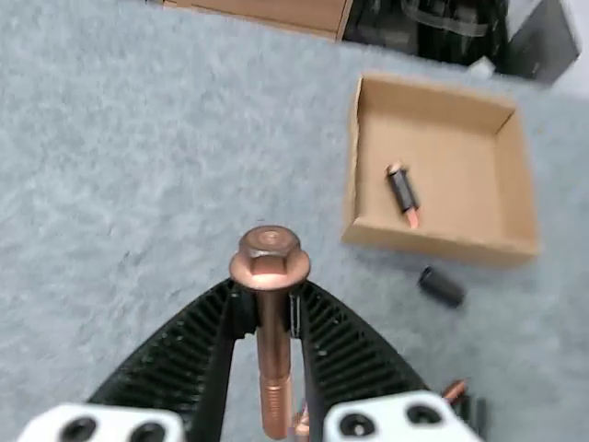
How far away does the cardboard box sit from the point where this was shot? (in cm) 32.5 centimeters
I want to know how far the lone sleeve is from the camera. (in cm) 32.3 centimeters
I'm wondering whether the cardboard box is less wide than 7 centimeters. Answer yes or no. No
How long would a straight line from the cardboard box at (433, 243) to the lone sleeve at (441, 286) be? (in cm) 3.4 centimeters
